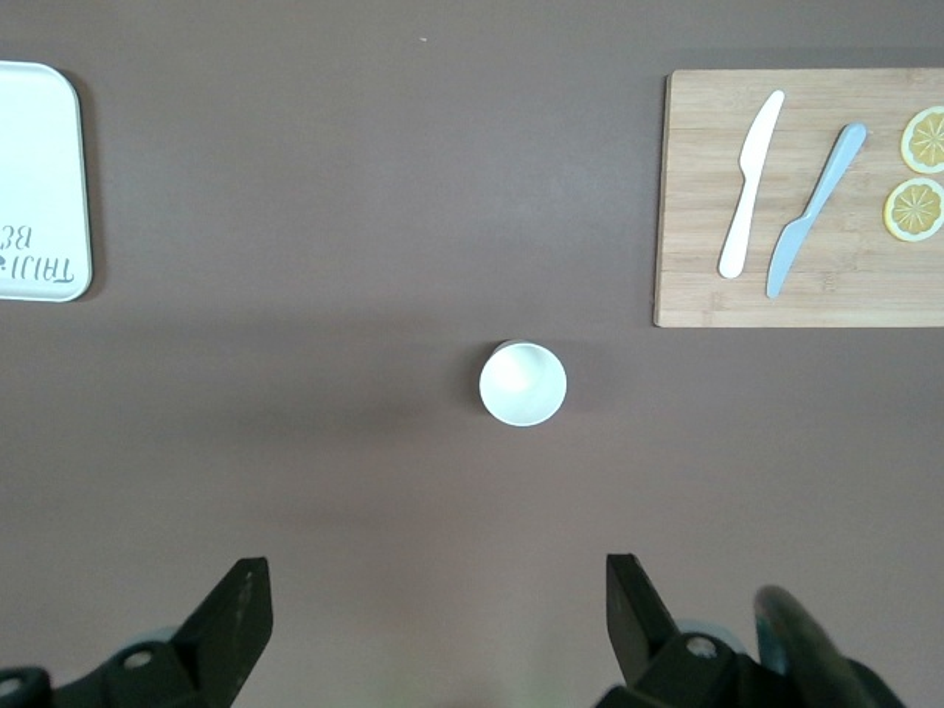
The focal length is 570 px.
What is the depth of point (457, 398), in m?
0.596
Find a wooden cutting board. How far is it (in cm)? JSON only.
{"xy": [857, 276], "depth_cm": 55.5}
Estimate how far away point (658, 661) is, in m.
0.103
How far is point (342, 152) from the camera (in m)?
0.548
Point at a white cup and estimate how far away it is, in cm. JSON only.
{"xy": [522, 382], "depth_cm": 57.4}
